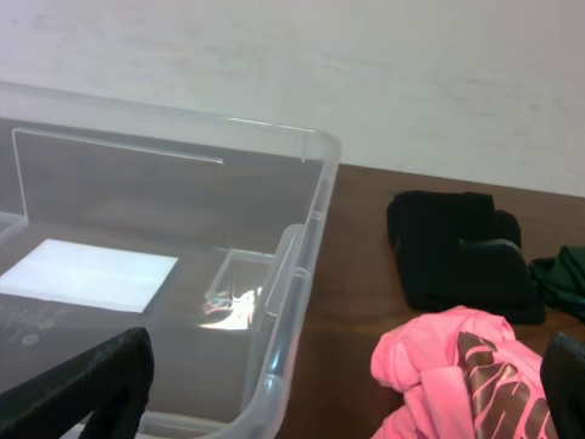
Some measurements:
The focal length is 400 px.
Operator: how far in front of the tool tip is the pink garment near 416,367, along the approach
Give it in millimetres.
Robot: I'd say 119 mm.
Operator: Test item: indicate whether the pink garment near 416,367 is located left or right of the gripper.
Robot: I'd say right.
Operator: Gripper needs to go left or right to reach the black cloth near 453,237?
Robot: Pretty sure it's right.
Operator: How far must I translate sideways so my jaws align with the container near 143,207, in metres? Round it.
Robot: Looks like 0.19 m to the left.
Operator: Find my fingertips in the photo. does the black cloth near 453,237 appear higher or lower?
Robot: The black cloth near 453,237 is higher in the photo.
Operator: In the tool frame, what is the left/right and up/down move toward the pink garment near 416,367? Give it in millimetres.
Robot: The gripper should go 44 mm to the right and 122 mm down.
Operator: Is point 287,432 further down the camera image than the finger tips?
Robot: Yes.
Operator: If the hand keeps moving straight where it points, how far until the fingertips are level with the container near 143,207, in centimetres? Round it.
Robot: 27 cm from the fingertips.
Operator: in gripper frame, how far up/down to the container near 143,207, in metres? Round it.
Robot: The TCP, moving up or down in the gripper's own frame to center on the container near 143,207, needs to go 0.07 m down.
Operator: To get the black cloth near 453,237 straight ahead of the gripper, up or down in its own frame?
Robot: In the end effector's frame, pointing straight at the black cloth near 453,237 requires the gripper to move down.
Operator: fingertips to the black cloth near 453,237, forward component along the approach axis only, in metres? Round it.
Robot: About 0.29 m along the axis.
